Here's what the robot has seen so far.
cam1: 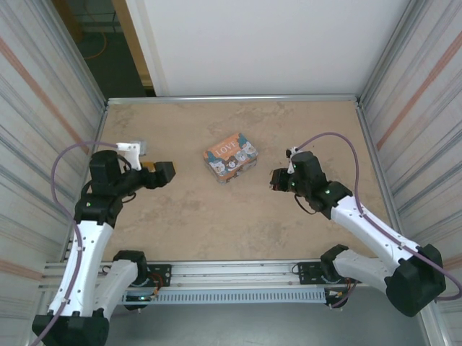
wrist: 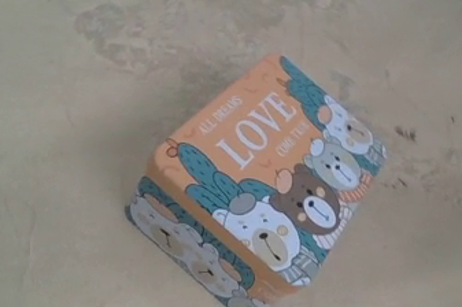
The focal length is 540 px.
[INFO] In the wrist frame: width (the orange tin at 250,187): 12.9 cm
